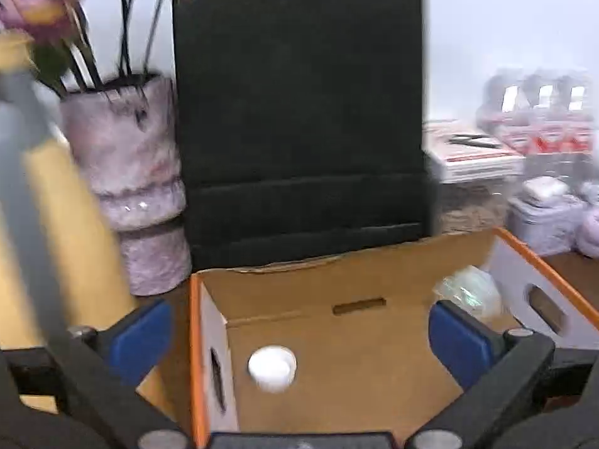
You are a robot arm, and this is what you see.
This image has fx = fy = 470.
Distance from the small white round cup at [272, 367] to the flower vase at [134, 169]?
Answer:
23.1 cm.
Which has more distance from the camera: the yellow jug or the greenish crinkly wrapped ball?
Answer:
The greenish crinkly wrapped ball.
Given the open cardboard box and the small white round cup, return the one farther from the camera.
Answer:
The open cardboard box.
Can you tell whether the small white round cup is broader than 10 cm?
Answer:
No.
